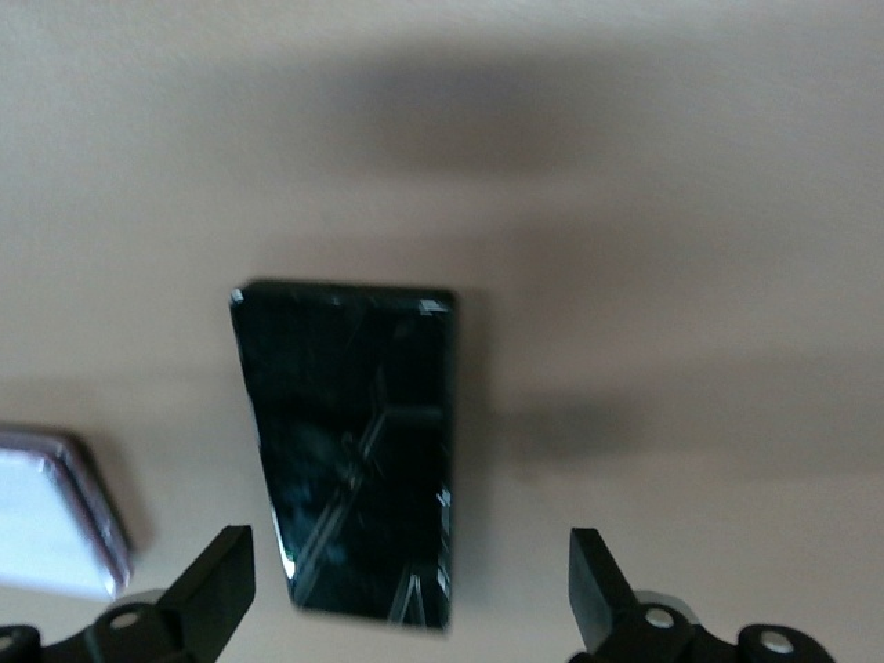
shallower of the lavender-white phone and the slab	The slab
the slab aperture needed	7.0 cm
